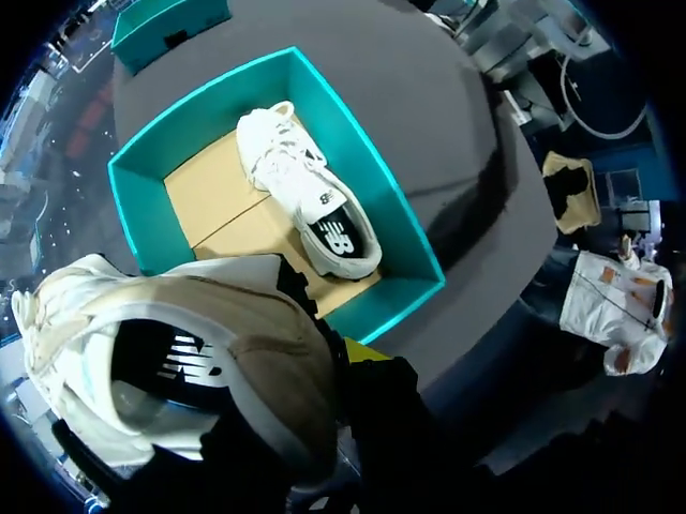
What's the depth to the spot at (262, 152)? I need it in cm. 26.0
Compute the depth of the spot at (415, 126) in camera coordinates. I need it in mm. 381
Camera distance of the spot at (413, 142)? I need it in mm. 381
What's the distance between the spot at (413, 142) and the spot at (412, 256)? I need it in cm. 24.8
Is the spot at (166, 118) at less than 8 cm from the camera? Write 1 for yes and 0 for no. 0
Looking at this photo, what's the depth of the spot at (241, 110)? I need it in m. 0.283
